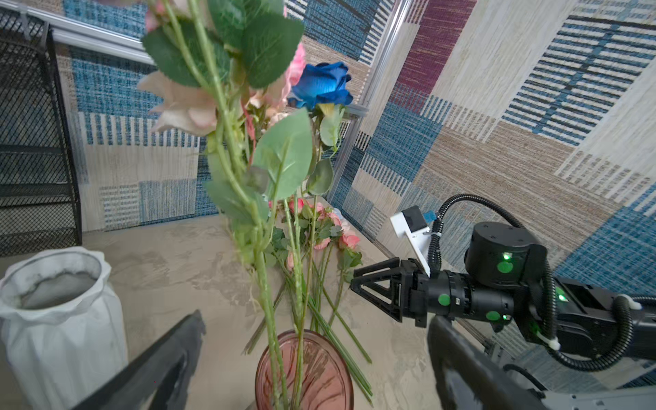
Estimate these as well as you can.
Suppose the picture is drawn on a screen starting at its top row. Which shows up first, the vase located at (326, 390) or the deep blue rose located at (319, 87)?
the deep blue rose
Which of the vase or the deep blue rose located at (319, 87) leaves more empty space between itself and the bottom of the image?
the deep blue rose
